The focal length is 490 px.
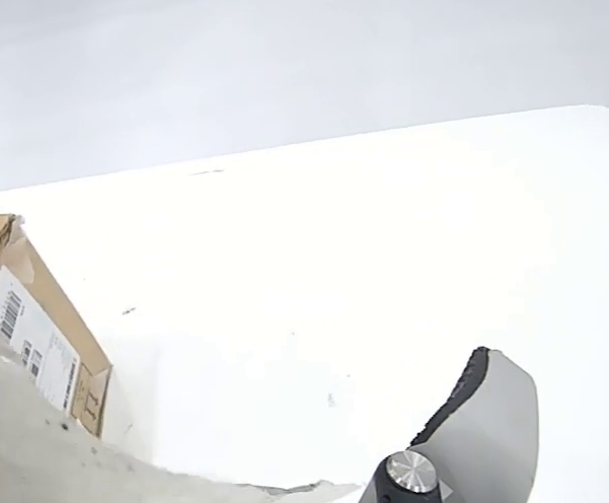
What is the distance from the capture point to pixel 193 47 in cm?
165.7

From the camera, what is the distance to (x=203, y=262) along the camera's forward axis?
393 millimetres

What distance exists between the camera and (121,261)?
389 millimetres

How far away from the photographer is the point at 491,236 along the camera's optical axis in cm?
41.6

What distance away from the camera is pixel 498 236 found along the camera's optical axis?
16.40 inches

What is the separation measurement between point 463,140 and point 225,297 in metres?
0.26

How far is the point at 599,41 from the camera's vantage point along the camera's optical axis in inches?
65.21

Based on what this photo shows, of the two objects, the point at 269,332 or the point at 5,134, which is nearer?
the point at 269,332

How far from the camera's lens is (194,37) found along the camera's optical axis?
168.7 cm

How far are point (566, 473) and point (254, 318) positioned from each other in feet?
0.72

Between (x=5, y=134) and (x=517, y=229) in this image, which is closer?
(x=517, y=229)

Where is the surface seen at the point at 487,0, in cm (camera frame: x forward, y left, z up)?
(177.1, -54.4, 76.9)

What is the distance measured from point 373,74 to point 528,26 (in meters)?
0.51

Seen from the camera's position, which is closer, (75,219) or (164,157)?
(75,219)

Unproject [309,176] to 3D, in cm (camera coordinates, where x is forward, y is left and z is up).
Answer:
(44.9, 0.4, 6.2)

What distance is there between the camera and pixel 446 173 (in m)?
0.45

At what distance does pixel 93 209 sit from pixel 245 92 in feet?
3.87

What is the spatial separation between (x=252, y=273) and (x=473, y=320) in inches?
6.46

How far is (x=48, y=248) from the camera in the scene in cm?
39.4

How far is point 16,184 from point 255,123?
713 millimetres

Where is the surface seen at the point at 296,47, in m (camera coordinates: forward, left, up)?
(1.640, 0.053, 0.622)
